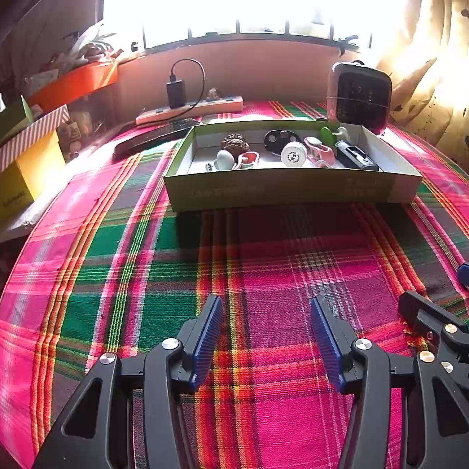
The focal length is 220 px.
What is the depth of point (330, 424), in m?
0.08
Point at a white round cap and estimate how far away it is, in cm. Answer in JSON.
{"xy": [293, 154], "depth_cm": 21.7}
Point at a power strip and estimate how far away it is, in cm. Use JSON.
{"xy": [197, 111], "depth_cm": 41.0}
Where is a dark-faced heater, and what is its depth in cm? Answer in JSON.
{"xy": [362, 94], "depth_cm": 28.6}
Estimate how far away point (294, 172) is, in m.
0.16
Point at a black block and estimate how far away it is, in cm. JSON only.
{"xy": [358, 157], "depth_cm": 22.2}
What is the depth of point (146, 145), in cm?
29.3
